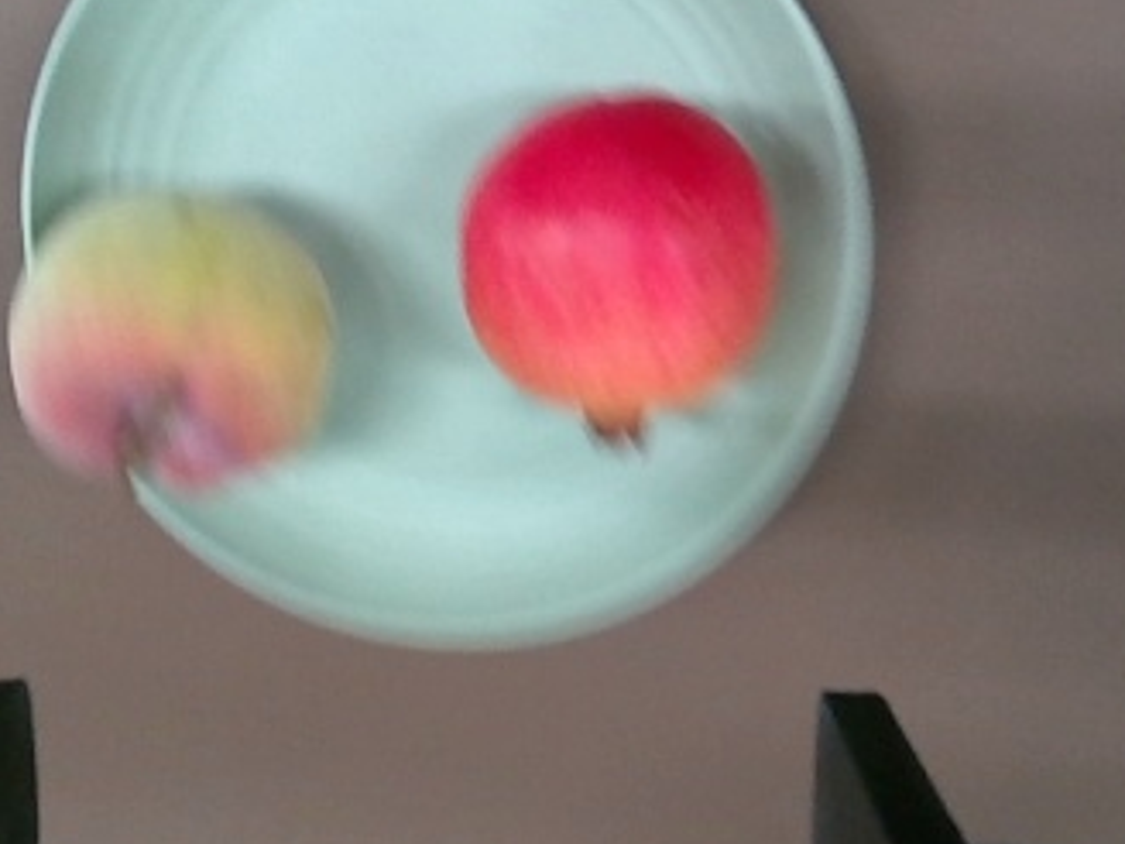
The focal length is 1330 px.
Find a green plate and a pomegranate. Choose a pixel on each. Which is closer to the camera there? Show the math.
Green plate: at (317, 32), depth ≈ 36.8 cm
Pomegranate: at (622, 228), depth ≈ 29.6 cm
Depths: 29.6 < 36.8
Answer: pomegranate
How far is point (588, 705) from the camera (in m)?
0.399
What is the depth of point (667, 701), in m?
0.395
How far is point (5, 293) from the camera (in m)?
0.399
